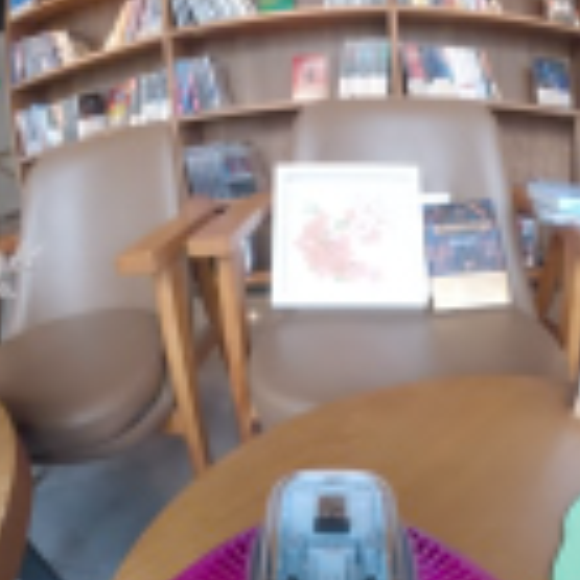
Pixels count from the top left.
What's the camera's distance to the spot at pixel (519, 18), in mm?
1409mm from the camera.
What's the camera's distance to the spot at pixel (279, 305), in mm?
875mm from the camera.
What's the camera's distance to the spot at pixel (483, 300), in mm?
818mm from the camera.
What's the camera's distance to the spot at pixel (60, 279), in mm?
1020mm from the camera.
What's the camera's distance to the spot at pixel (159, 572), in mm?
278mm from the camera.
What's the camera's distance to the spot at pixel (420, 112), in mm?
932mm from the camera.
